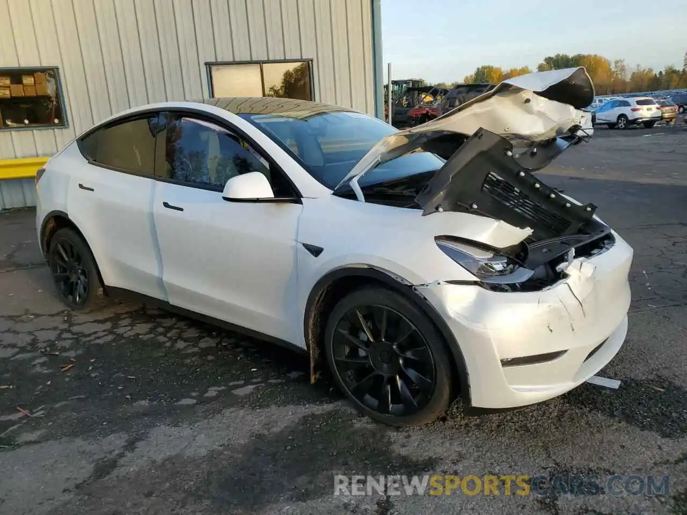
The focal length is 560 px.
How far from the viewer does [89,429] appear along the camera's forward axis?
118 inches

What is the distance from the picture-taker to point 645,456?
8.40 ft

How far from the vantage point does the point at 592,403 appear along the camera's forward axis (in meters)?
3.01

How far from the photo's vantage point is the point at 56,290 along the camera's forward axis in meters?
5.25

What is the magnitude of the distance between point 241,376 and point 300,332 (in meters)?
0.64

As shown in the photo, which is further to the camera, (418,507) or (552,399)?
(552,399)

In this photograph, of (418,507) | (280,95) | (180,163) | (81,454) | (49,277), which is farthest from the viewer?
(280,95)

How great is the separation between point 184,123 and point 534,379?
107 inches

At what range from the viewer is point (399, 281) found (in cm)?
262

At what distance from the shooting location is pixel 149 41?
31.5 feet

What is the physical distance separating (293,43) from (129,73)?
116 inches

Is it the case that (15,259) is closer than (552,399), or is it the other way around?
(552,399)

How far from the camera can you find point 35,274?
5.96m

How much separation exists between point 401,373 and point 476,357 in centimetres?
45

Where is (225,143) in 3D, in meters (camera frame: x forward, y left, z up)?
(3.52, 0.74, 0.71)

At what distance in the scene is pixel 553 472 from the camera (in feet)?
8.16

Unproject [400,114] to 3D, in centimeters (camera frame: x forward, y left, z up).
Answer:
(2461, -248, 626)

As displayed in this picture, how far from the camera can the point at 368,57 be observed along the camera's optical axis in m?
10.7

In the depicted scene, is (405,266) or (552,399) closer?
(405,266)

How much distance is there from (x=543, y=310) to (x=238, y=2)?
9.11 metres

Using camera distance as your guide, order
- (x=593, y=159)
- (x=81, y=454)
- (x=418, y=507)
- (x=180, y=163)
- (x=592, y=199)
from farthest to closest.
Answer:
(x=593, y=159)
(x=592, y=199)
(x=180, y=163)
(x=81, y=454)
(x=418, y=507)

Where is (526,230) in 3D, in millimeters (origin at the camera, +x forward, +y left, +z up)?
(2797, -912, 135)

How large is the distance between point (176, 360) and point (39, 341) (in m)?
1.21
